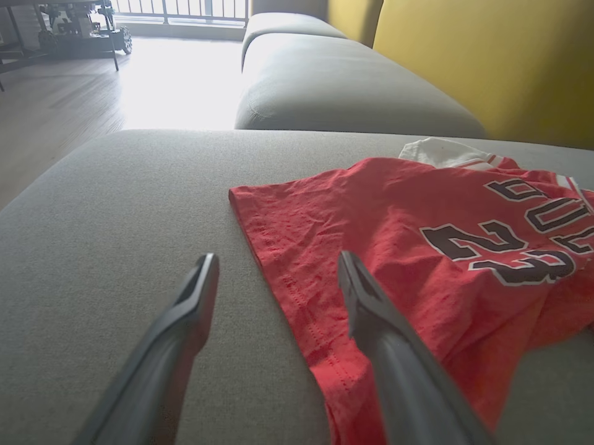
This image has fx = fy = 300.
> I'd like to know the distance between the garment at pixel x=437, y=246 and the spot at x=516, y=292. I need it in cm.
6.1 cm.
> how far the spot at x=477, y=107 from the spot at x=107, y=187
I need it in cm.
82.8 cm.
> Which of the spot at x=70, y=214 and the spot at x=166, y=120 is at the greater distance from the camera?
The spot at x=166, y=120.
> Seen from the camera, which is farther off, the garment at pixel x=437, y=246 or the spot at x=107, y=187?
The spot at x=107, y=187.
